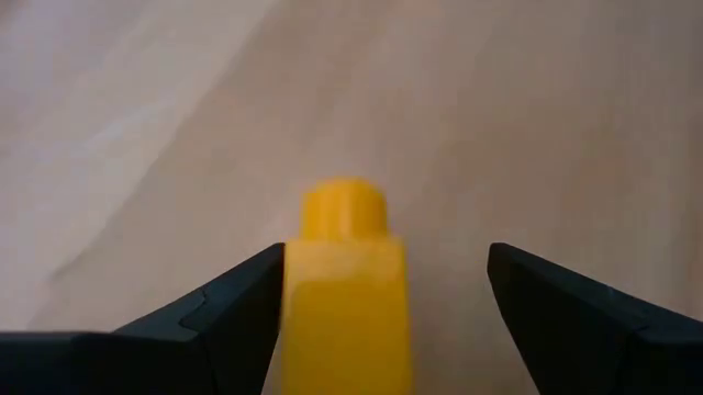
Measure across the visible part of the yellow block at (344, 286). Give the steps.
Actual size ≈ 3.2 cm
Endpoints: (283, 286), (408, 286)
Size in pixels = 408 - 283 = 125 px
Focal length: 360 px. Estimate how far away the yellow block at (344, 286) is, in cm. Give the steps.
Depth = focal length · actual size / size in pixels = 360 · 3.2 / 125 = 9.2 cm
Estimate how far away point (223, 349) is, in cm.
6.6
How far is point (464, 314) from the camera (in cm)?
11.7
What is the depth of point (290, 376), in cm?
8.5
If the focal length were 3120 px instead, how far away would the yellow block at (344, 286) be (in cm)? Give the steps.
Depth = focal length · actual size / size in pixels = 3120 · 3.2 / 125 = 79.9 cm
